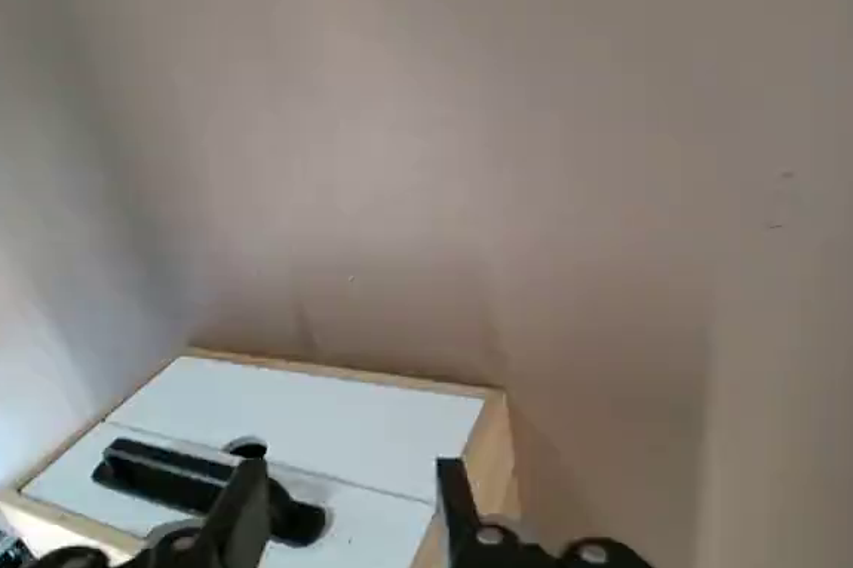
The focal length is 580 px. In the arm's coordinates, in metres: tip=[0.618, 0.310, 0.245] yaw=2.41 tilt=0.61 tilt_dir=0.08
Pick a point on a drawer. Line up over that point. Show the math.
Drawer: pixel (356, 439)
Going straight down, the gripper lands at: (550, 178)
Error right in the picture ≈ -0.097 m
Error up in the picture ≈ -0.191 m
Picture right, in the arm's axes = (cos(yaw), sin(yaw)) = (cos(2.41), sin(2.41)) = (-0.744, 0.668)
Picture up, in the arm's axes = (-sin(yaw), cos(yaw)) = (-0.668, -0.744)
Move = error right × picture right + error up × picture up = -0.097 × (-0.744, 0.668) + (-0.191) × (-0.668, -0.744) = (0.200, 0.077) m
New position = tip + move = (0.618, 0.310) + (0.200, 0.077) = (0.818, 0.387) m
Distance to move = √(0.200² + 0.077²) = 0.214 m
Lined up before the move (within 0.02 m)? 0.214 ≥ 0.02, so no
